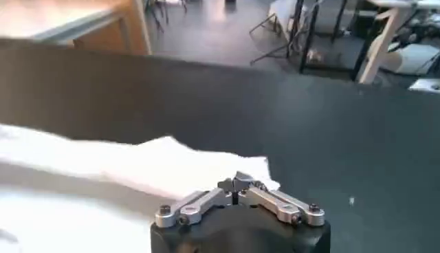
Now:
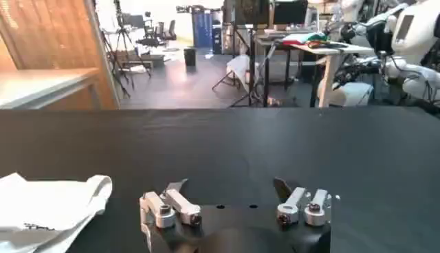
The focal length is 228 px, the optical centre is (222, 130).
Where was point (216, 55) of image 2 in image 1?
out of view
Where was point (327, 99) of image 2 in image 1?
[378, 62]
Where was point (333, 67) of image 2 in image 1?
[396, 24]
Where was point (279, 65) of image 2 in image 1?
[330, 12]
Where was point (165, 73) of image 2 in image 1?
[201, 9]
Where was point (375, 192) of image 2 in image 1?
[401, 205]
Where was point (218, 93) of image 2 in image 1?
[255, 39]
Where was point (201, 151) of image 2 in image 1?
[218, 120]
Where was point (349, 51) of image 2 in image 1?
[425, 6]
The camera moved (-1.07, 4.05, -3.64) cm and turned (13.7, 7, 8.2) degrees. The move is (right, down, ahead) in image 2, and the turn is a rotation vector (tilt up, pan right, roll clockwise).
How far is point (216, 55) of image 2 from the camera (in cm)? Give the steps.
Match in image 1: out of view, so can't triangulate
Depth by eye: about 661.1 cm
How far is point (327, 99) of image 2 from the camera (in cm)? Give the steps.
Match in image 1: (378, 62)
Lens distortion: small
Corrected for the turn = (378, 62) rotated by (-13.7, -7, -8.2) degrees = (328, 104)
Shift in y = 104 - 99 = 5 px, too small to triangulate
Depth by eye: about 166.7 cm
